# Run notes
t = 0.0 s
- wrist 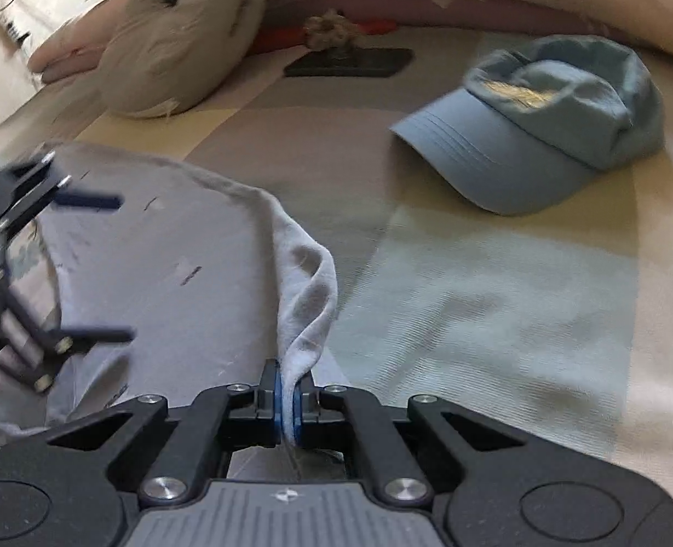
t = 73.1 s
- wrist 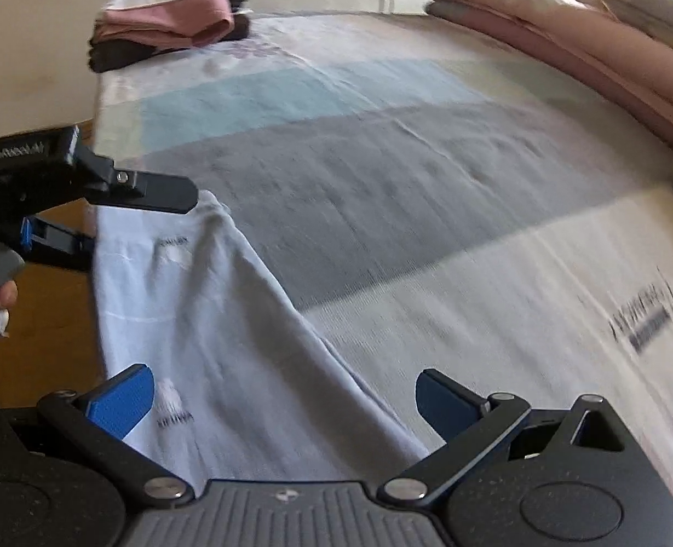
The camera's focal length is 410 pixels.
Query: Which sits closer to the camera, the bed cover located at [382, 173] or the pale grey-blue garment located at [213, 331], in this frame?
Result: pale grey-blue garment
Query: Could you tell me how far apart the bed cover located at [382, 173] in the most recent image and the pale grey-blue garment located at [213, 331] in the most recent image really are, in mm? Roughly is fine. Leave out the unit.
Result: 205
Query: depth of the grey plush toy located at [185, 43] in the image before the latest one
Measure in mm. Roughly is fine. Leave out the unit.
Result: 447
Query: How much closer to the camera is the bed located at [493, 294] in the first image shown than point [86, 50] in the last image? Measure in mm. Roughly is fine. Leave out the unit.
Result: 882
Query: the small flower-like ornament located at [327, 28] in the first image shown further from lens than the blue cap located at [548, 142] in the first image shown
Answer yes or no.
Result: Yes
